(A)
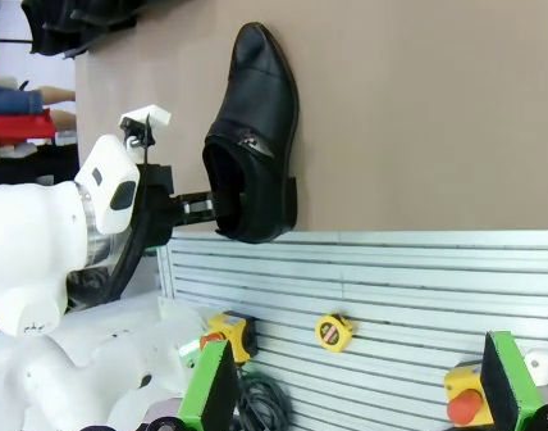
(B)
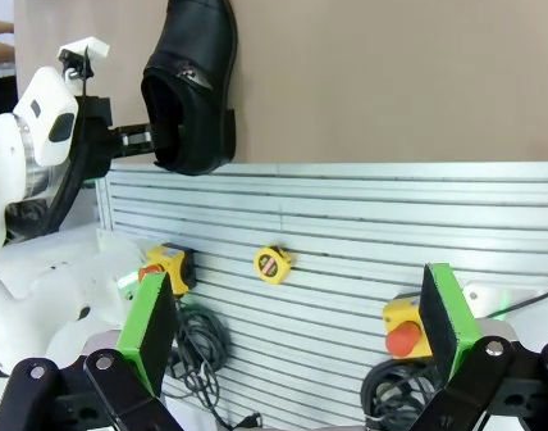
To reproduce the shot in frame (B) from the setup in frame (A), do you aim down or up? down
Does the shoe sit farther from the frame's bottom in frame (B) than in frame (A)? yes
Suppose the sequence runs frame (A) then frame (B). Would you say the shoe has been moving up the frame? yes
